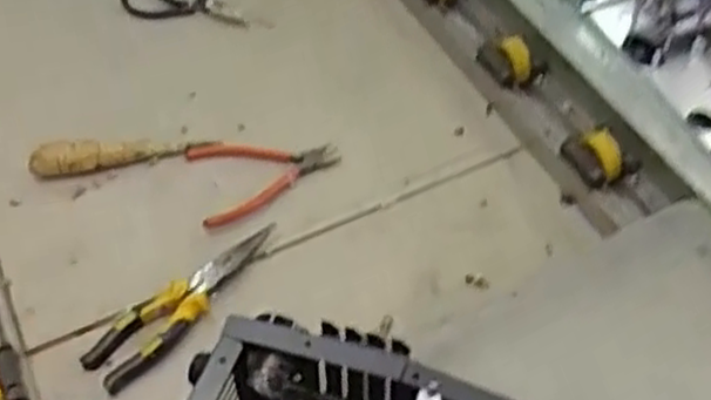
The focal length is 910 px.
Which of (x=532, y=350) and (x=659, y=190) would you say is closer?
(x=532, y=350)

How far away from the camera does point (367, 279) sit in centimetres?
82.3

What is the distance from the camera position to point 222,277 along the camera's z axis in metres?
0.799

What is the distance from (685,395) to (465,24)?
19.80 inches

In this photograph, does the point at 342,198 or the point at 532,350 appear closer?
the point at 532,350

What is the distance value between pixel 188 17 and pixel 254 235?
0.364 meters

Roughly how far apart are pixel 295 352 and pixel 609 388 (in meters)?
0.265

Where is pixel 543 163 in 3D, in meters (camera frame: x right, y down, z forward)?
(0.183, -0.035, 0.881)

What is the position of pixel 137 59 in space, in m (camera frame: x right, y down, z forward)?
(-0.276, -0.179, 1.151)

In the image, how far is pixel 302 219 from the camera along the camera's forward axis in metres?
0.848

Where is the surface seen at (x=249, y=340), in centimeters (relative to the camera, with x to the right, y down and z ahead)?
(-6.0, 8.0, 51.3)

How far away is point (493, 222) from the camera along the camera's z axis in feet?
2.777

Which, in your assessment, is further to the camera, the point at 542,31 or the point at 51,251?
the point at 542,31

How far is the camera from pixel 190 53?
112.8cm

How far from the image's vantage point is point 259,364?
20.62 inches

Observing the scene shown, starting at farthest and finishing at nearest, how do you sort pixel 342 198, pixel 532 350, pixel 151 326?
1. pixel 342 198
2. pixel 151 326
3. pixel 532 350

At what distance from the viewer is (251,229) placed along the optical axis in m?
0.837

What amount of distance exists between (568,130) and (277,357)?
0.475 m

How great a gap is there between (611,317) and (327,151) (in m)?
0.335

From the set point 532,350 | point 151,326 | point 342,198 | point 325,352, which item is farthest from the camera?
point 342,198

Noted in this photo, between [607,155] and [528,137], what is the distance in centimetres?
9.1

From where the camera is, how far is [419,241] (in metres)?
0.843

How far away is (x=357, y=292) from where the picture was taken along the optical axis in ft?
2.670
